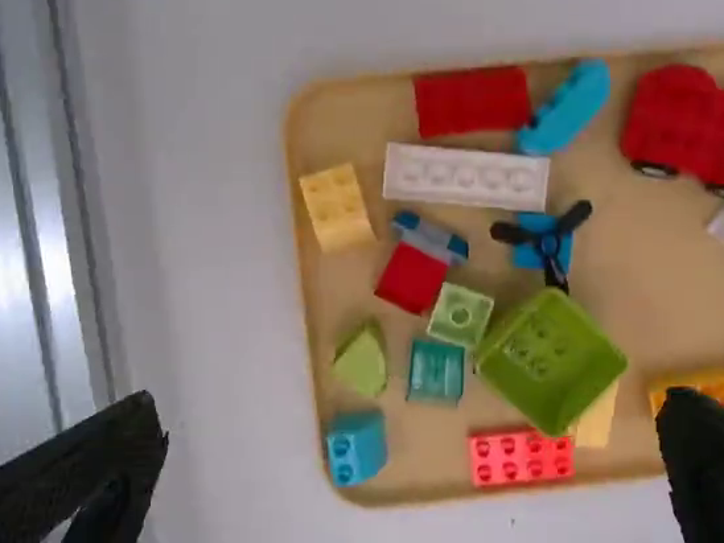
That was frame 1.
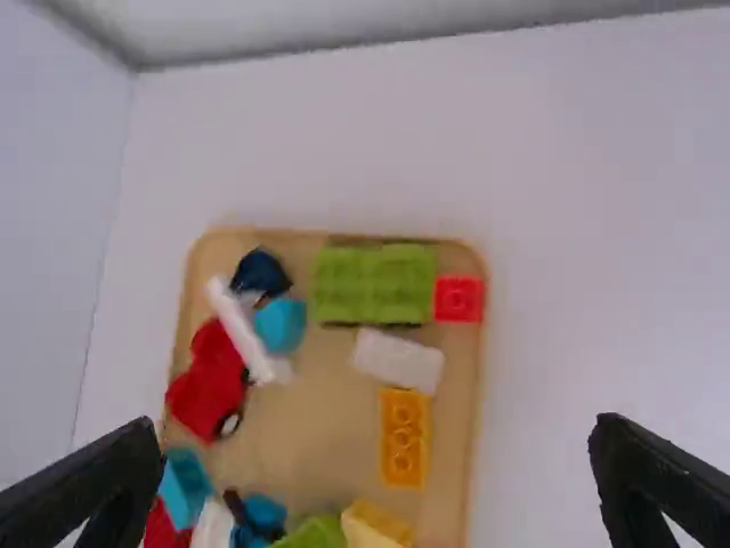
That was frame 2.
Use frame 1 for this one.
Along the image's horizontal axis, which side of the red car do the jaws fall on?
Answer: left
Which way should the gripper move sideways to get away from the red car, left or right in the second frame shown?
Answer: right
